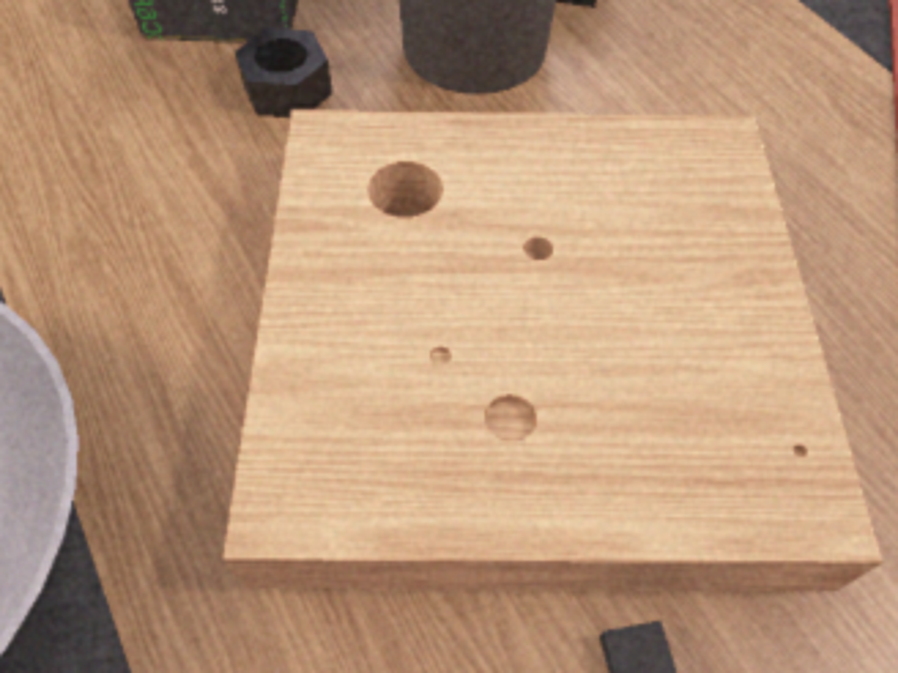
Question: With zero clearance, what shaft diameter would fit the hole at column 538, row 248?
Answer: 1 cm.

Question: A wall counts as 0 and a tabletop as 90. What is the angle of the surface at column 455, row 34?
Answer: 2 deg.

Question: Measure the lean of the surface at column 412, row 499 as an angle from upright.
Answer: 90 deg.

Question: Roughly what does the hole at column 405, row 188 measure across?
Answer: 3 cm.

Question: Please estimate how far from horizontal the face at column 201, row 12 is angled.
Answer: 90 deg.

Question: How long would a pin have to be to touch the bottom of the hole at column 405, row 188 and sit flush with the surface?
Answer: 3 cm.

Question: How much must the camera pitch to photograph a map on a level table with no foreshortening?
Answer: 33 deg.

